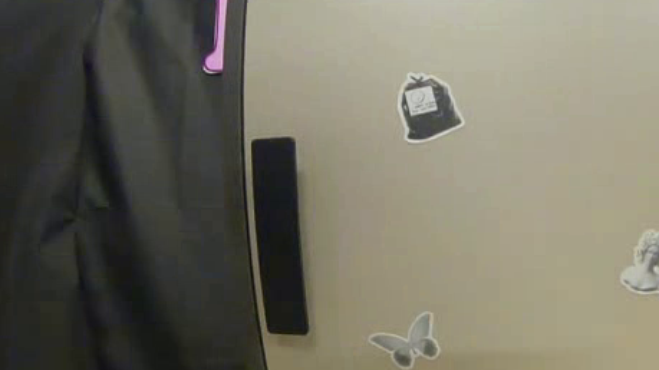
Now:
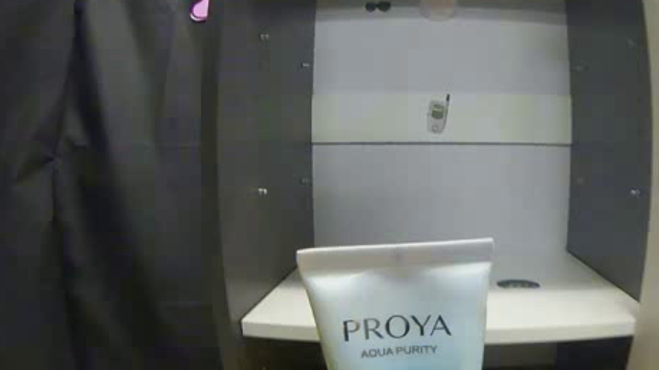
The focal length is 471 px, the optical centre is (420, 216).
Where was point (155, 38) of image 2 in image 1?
[169, 91]
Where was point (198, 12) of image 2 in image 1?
[212, 64]
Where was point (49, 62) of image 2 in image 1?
[67, 110]
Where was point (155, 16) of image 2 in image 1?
[167, 68]
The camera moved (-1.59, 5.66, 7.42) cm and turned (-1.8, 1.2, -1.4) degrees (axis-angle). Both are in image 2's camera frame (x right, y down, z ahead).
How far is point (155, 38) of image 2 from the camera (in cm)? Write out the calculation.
In image 1: (169, 91)
Lens distortion: too large to triangulate
Estimated depth ≈ 81.6 cm
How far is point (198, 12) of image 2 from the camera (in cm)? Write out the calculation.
In image 1: (212, 64)
Lens distortion: too large to triangulate
Estimated depth ≈ 84.1 cm
